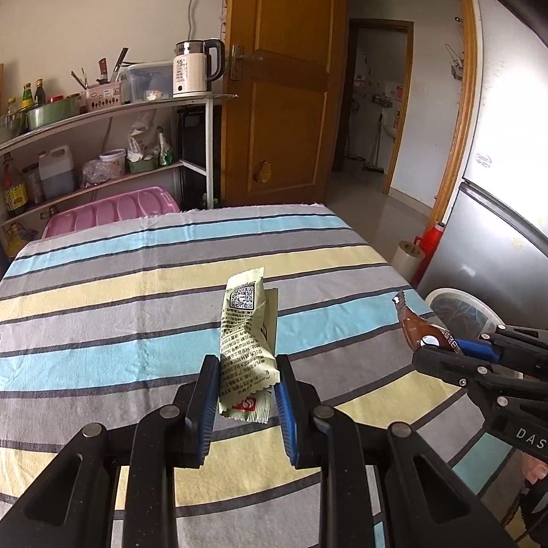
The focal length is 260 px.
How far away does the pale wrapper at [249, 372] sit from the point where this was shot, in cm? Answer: It's roughly 11.0 cm from the lens.
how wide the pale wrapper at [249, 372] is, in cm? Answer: Just about 2.5 cm.
